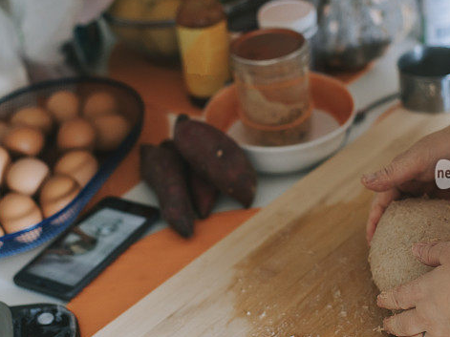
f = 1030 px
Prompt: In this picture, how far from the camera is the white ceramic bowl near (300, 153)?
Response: 1.079 m

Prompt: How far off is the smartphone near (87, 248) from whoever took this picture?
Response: 1.026 m

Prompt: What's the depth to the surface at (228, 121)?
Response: 1.175 m

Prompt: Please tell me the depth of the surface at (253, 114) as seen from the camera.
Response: 1.098 m

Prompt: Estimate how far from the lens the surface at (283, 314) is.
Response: 0.934 m

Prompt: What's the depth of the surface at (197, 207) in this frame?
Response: 1.063 m

